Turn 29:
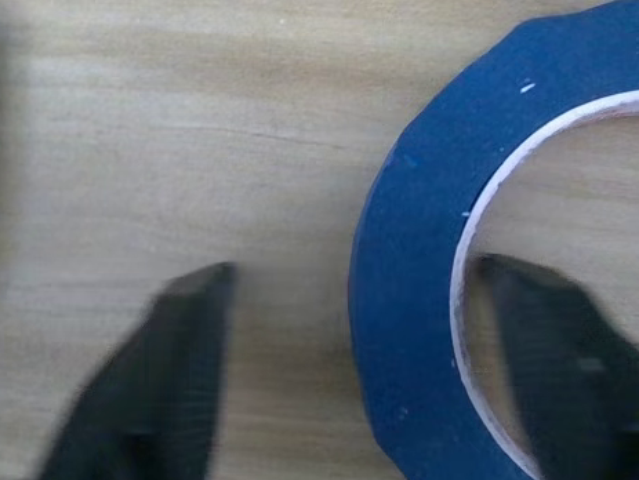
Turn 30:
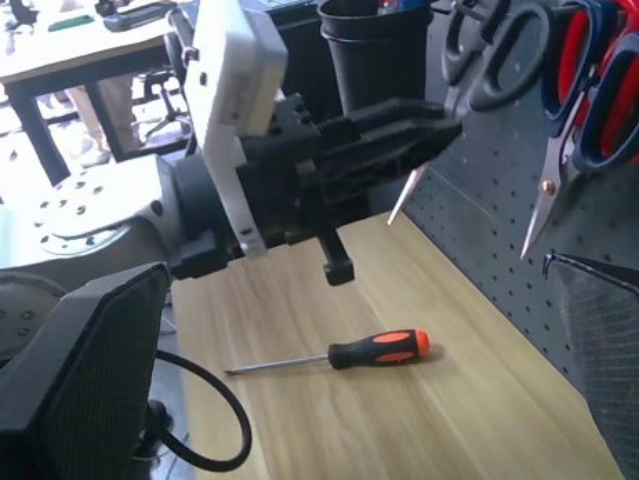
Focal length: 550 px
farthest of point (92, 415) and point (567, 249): point (567, 249)
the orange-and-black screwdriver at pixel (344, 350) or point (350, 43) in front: point (350, 43)
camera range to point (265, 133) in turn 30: 8.5 in
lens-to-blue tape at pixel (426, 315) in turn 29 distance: 3.8 in
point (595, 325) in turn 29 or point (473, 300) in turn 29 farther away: point (473, 300) in turn 29
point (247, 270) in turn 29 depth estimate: 4.3 in
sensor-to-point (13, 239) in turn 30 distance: 8.9 in
